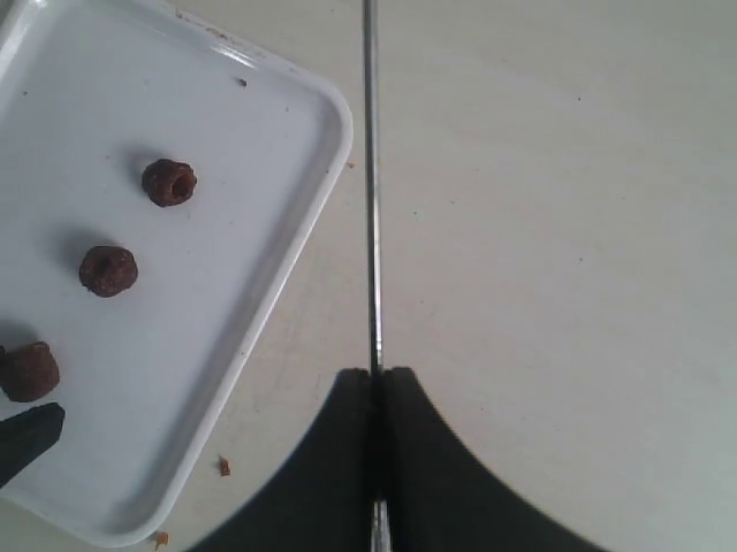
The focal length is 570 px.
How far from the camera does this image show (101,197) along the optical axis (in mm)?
302

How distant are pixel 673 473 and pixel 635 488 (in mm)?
21

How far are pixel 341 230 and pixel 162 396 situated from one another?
0.13 metres

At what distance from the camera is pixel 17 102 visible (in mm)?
307

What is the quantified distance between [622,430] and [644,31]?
21.1 cm

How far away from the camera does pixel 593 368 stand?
0.29 meters

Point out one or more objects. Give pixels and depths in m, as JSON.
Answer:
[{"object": "thin metal skewer", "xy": [371, 173], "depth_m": 0.303}]

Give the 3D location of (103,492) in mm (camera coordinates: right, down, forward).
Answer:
(-135, 123, 293)

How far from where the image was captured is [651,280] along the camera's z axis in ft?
0.97

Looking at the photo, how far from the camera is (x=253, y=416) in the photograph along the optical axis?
0.971 feet

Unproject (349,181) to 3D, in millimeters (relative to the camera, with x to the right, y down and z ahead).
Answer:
(-9, -39, 304)

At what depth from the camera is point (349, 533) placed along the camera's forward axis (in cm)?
6.4

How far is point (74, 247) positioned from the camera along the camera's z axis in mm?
300

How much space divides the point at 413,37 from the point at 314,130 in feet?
0.24

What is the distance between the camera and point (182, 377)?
29.6 centimetres
